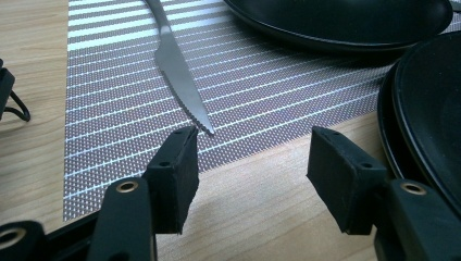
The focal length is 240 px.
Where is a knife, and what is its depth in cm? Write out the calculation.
Location: (170, 60)
Opposite edges: (164, 73), (186, 64)
Apparent size = √((186 − 164)² + (73 − 64)²) = 24 px
True size ≈ 1.9 cm
Distance = focal length × true size / apparent size = 240 × 1.9 / 24 = 19.0 cm
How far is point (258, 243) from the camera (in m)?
0.107
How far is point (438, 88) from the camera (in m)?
0.143
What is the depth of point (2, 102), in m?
0.118
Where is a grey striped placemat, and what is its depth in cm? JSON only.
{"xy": [275, 89], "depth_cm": 17.2}
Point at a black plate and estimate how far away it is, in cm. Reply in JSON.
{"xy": [333, 25], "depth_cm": 22.0}
